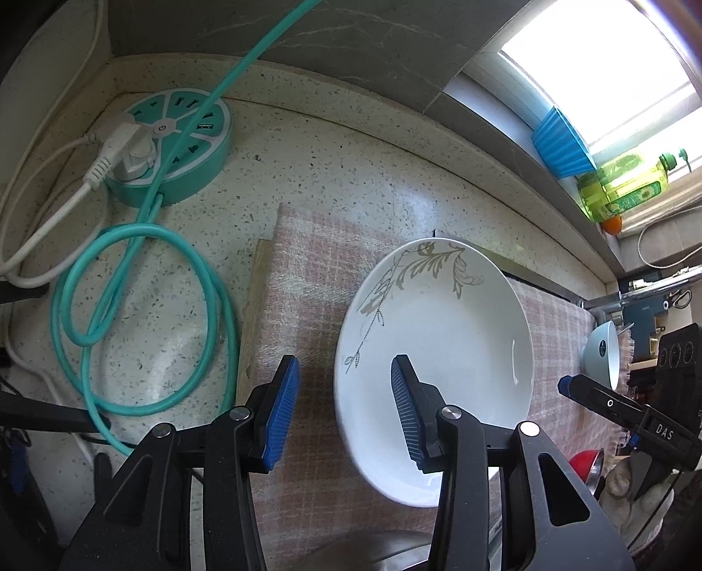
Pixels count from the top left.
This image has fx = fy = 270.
Is it the case that the pink checked cloth at (307,272) is closer to the camera than the white leaf-patterned plate at (443,352)?
(a) Yes
(b) No
Answer:
a
The surface at (235,234) or the surface at (259,407): which one is nearer the camera?
(a) the surface at (235,234)
(b) the surface at (259,407)
Answer:
b
Answer this for the image: the surface at (413,288) closer to the camera than the surface at (399,227)?
(a) No
(b) Yes
Answer:
b
Given the surface at (537,193) and the surface at (202,335), return the one farther from the camera.
(a) the surface at (537,193)
(b) the surface at (202,335)
Answer:
a
Work out how far the surface at (198,306) is from the camera's viewpoint.
(a) 15.9 centimeters
(b) 46.6 centimeters
(c) 9.3 centimeters
(d) 27.2 centimeters
Answer:
a
how far is the white leaf-patterned plate at (443,352) from the surface at (399,227) in real life
(a) 11.8 centimeters
(b) 24.0 centimeters
Answer:
a
